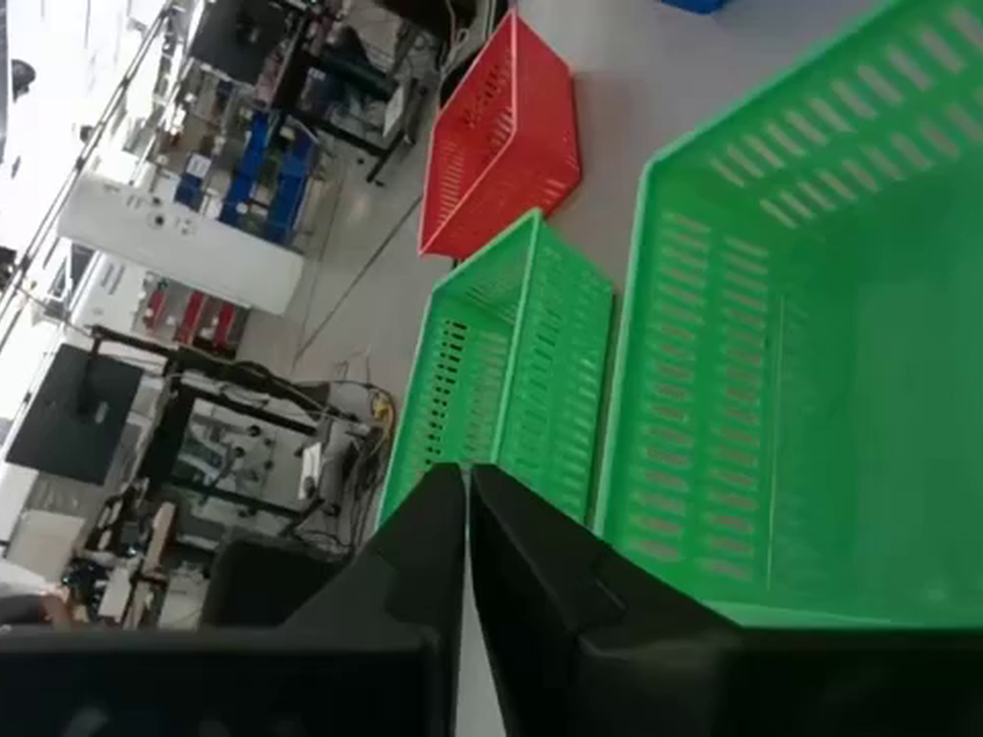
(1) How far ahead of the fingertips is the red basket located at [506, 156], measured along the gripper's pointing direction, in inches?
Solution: 13.3
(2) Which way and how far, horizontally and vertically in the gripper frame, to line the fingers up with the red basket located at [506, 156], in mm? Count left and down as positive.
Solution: -52, -42
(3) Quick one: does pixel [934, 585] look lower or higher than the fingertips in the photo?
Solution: lower
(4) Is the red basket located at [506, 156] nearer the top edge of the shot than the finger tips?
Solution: yes
